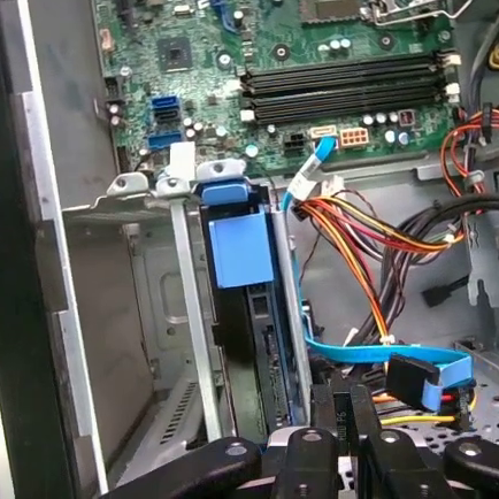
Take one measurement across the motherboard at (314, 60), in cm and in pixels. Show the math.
True size ~ 23.9 cm
Endpoints: (102, 60), (459, 60)
Apparent size = 459 - 102 = 357 px
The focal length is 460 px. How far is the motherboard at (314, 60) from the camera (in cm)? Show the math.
Depth = focal length * true size / apparent size = 460 * 23.9 / 357 = 30.8 cm
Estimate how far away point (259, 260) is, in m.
0.173
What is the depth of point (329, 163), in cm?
32.1
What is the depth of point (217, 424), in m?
0.174
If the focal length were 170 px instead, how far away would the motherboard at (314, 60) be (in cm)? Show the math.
Depth = focal length * true size / apparent size = 170 * 23.9 / 357 = 11.4 cm
